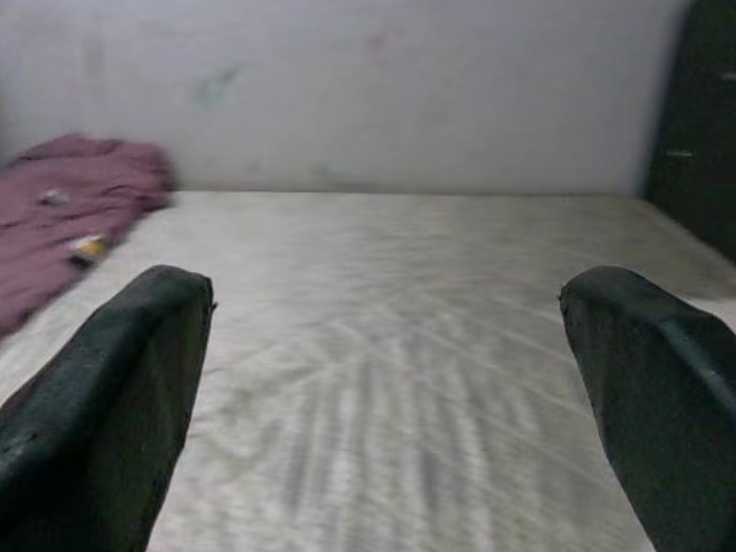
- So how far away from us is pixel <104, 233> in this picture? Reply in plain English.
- Measured from the camera, pixel <104, 233> is 1144 millimetres away.
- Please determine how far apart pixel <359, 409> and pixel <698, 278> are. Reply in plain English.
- The vector from pixel <359, 409> to pixel <698, 278> has a length of 740 millimetres.
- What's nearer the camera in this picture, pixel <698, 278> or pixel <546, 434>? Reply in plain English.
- Weighing pixel <698, 278> against pixel <546, 434> for camera distance, the nearer is pixel <546, 434>.
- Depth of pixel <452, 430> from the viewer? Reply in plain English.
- From the lens, pixel <452, 430> is about 688 millimetres away.
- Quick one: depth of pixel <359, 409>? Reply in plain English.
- From where the picture was taken, pixel <359, 409> is about 716 millimetres away.
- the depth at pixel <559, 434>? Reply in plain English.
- The estimated depth of pixel <559, 434> from the camera is 687 millimetres.
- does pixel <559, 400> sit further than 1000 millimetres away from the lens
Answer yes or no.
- No
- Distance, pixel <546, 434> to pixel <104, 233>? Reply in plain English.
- Straight-line distance, pixel <546, 434> to pixel <104, 233>: 951 millimetres.
